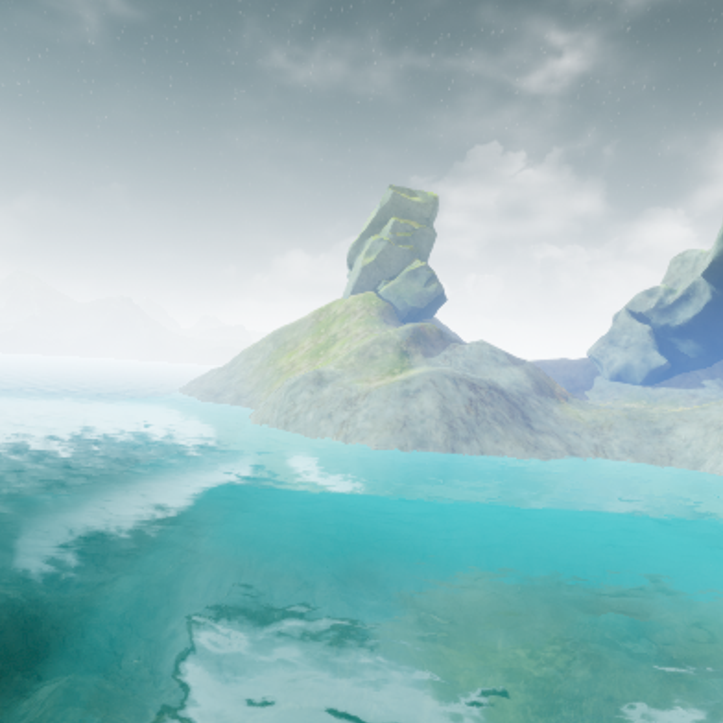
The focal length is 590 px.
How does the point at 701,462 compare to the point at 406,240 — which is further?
the point at 406,240

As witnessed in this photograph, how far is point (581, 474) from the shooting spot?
34.5m

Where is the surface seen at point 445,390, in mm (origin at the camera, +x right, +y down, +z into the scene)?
(4955, 1730, 37262)

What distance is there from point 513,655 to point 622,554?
772 cm

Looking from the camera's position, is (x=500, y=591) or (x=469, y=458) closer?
(x=500, y=591)

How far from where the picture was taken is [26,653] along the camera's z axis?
21.6 meters

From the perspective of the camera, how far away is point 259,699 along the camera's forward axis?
21.5 meters

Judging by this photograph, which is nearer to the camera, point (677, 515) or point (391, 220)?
point (677, 515)

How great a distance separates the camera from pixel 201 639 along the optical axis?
2366cm

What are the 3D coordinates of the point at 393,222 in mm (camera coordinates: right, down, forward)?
(3324, -15897, 67468)

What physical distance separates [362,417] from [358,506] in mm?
7918

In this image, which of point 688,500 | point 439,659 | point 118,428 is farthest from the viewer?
point 118,428

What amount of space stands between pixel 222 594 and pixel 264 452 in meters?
13.3

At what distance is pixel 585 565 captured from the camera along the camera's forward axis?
87.4 ft

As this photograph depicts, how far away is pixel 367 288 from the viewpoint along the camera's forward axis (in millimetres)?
65636

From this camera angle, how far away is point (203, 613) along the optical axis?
24.4 metres

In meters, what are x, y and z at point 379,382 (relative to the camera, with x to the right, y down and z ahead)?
(0.95, 1.39, 39.80)

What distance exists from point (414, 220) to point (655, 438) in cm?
3957

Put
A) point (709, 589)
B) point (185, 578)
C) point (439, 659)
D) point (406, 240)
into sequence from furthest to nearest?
point (406, 240), point (185, 578), point (709, 589), point (439, 659)

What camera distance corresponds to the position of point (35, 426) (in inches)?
2223

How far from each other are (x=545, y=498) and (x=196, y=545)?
17.0 meters

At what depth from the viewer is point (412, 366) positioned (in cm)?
4213

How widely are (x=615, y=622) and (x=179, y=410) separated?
140ft
